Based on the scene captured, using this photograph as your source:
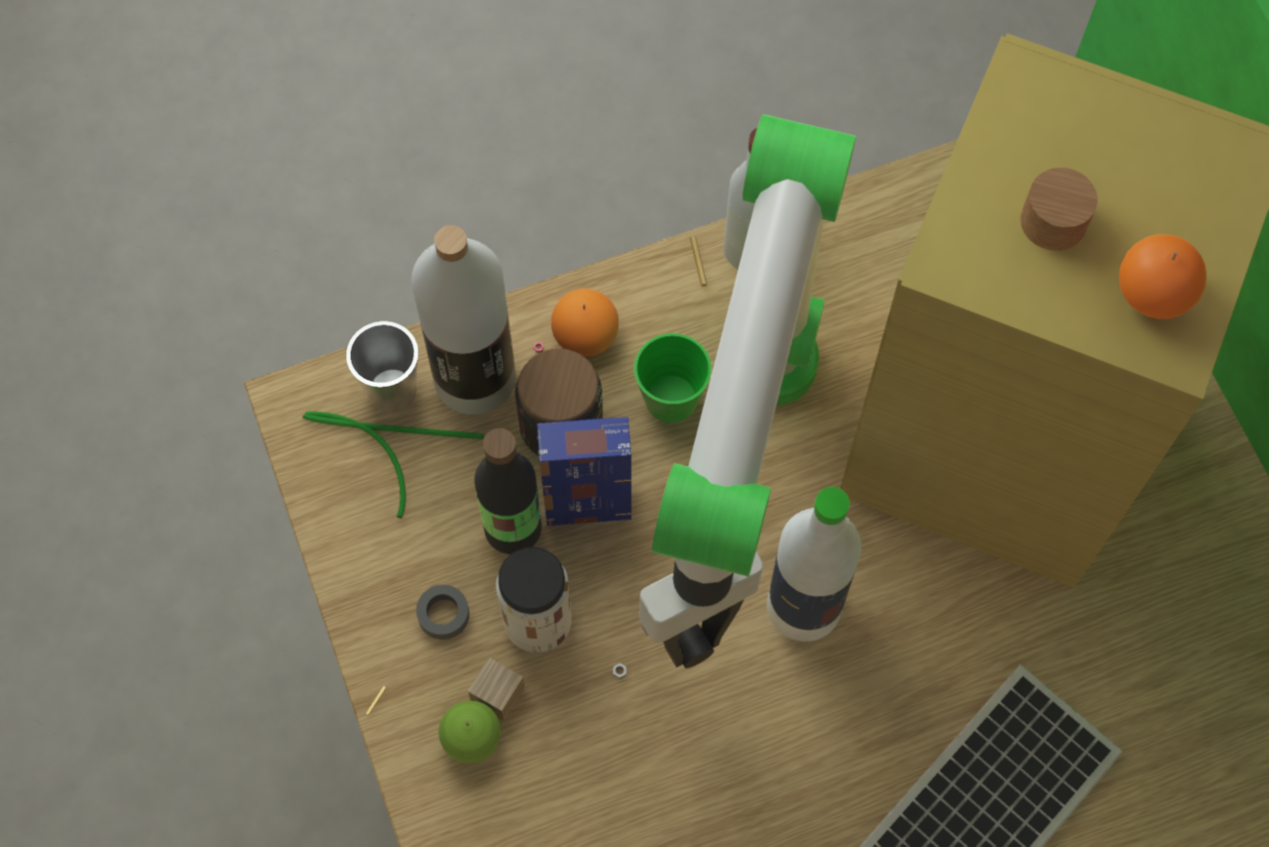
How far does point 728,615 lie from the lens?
5.759ft

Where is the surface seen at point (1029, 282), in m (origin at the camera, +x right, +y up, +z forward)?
(0.322, 0.115, 1.594)

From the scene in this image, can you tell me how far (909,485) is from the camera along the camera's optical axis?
6.382 feet

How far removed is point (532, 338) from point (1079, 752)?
711 mm

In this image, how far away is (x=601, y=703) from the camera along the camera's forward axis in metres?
1.955

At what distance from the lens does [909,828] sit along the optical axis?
1.891 m

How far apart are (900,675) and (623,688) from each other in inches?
11.00

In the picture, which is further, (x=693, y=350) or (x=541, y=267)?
(x=541, y=267)

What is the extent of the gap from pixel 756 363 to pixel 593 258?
1.502m

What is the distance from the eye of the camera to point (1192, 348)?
1.572m

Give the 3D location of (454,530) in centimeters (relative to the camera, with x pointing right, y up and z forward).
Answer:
(-18.6, -11.0, 202.6)

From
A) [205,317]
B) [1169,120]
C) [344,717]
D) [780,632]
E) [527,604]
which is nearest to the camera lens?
[1169,120]

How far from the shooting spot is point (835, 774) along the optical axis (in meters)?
1.929

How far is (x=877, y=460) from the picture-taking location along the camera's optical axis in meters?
1.924

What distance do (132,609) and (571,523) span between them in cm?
102.6

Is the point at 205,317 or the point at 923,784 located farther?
the point at 205,317

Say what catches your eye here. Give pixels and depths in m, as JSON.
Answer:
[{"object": "cup", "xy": [385, 364], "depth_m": 2.080}, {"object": "cylinder", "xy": [694, 647], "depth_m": 1.814}]

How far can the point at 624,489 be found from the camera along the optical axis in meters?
1.947
